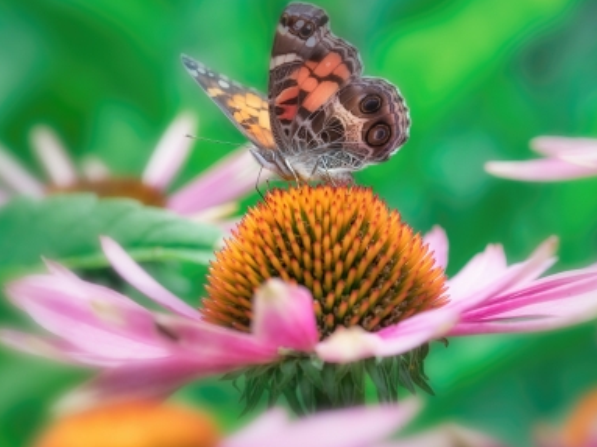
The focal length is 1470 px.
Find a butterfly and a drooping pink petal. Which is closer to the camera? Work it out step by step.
Butterfly: at (312, 103), depth: about 22.7 cm
Drooping pink petal: at (560, 304), depth: about 18.1 cm
Comparison: 18.1 < 22.7
Closer: drooping pink petal
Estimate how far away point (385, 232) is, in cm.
20.2
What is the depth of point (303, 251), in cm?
20.1
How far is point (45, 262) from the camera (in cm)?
18.5
